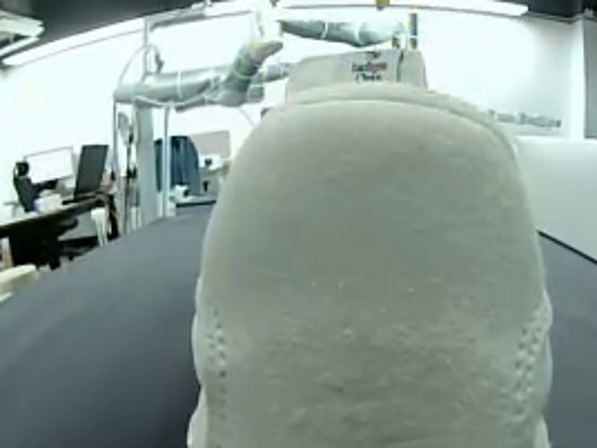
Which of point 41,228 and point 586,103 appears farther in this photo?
point 586,103

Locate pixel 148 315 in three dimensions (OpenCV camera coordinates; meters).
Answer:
(-0.121, 0.067, 0.356)

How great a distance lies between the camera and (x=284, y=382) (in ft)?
0.224

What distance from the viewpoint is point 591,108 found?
419.7cm

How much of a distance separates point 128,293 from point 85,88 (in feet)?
17.233

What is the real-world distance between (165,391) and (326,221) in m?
0.196

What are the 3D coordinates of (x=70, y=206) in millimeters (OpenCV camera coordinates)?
(-982, -125, 1858)

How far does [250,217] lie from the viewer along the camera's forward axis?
76mm

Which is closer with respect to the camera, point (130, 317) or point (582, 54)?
point (130, 317)

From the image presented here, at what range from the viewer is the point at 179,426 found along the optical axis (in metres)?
0.197

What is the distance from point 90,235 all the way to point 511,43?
4.748m

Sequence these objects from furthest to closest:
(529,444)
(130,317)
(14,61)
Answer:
1. (14,61)
2. (130,317)
3. (529,444)

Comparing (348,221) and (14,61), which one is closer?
(348,221)

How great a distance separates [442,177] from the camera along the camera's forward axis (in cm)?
7.0

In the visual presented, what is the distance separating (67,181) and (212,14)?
2375mm

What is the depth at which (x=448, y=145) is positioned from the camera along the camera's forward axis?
71 mm

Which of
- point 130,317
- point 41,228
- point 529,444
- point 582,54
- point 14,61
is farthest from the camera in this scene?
point 14,61

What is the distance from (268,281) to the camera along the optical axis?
0.073m

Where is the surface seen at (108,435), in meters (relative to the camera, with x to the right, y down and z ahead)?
(-0.093, 0.093, 0.192)

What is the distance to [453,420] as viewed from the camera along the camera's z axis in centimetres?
6.1

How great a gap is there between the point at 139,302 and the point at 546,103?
491.4 cm

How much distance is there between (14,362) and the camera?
0.285m

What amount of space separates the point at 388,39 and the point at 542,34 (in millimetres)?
3704
